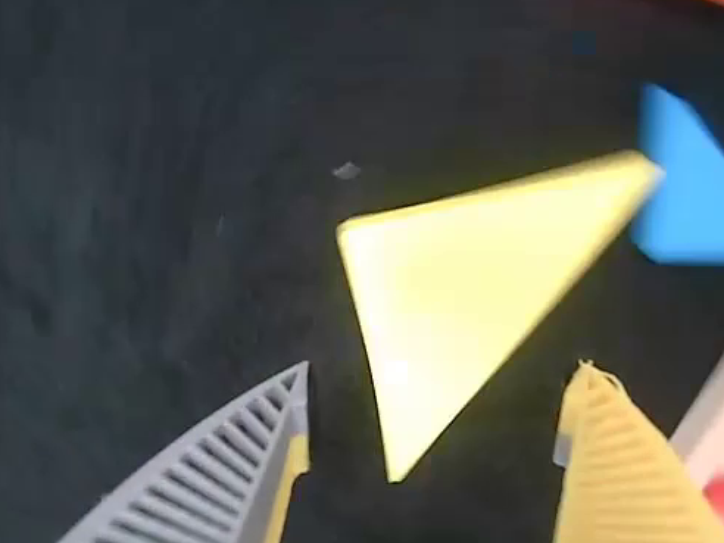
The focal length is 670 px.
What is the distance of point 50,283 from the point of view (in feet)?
0.491

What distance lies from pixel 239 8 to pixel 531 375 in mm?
106

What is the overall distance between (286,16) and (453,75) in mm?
36

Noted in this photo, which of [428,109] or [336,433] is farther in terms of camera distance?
[336,433]

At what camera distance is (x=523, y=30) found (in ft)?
0.444

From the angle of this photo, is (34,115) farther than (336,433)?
No

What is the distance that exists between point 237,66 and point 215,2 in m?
0.012

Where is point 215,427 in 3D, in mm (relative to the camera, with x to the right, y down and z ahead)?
(-23, 25, 106)

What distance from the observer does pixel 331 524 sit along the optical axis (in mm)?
178

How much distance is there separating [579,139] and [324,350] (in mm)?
74

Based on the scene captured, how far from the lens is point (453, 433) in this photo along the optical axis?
0.556ft

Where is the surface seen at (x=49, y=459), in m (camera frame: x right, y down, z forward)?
(-0.079, 0.047, 0.167)

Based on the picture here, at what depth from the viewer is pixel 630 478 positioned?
3.83 inches

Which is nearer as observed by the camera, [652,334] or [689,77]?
[689,77]

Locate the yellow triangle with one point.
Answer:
(478, 290)

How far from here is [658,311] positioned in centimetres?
15.9

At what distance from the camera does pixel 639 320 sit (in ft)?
0.525

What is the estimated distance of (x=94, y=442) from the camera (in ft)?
0.543
